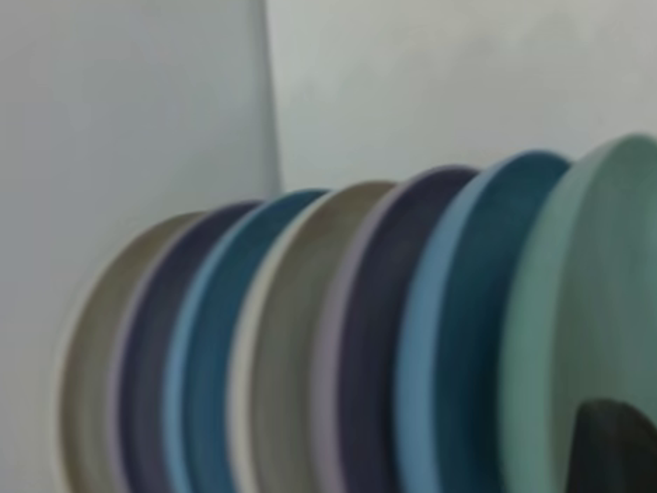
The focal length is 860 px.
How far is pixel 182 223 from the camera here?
1.322ft

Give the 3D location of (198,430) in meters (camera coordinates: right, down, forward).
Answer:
(-0.050, 0.071, 0.329)

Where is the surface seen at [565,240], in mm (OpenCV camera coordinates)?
(74, -2, 268)

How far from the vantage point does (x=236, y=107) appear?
0.514 metres

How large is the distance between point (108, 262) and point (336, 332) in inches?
5.62

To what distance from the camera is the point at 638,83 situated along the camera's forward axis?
0.423 metres

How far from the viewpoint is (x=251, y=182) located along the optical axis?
517 mm

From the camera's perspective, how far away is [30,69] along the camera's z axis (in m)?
0.413

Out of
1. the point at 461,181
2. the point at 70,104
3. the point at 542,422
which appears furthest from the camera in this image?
the point at 70,104

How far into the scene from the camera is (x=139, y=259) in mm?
388

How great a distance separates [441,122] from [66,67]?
200mm

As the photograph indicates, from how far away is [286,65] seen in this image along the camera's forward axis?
1.759 ft

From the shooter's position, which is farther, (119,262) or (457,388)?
(119,262)

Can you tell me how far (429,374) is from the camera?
27.0 centimetres

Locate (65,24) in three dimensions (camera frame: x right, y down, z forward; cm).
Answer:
(-13.0, -11.0, 43.2)

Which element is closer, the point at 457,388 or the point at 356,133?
the point at 457,388

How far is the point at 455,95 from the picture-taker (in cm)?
47.6

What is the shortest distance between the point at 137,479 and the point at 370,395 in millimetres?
113

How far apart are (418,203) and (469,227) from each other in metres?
0.040

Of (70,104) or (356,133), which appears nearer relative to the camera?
(70,104)

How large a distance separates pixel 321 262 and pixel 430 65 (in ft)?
0.620

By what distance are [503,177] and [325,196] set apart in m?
0.078

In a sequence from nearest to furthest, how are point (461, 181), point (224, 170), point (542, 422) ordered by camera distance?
point (542, 422) < point (461, 181) < point (224, 170)
